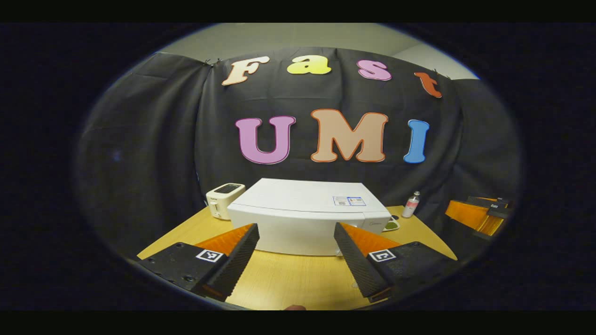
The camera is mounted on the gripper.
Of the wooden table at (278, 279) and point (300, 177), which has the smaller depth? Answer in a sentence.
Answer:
When the wooden table at (278, 279) and point (300, 177) are compared by distance to the camera, the closer is the wooden table at (278, 279).
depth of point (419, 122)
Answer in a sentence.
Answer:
From the viewpoint of this photo, point (419, 122) is 49.8 cm away.
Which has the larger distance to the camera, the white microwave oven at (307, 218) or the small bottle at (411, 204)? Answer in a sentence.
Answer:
For the white microwave oven at (307, 218) versus the small bottle at (411, 204), the deeper object is the small bottle.
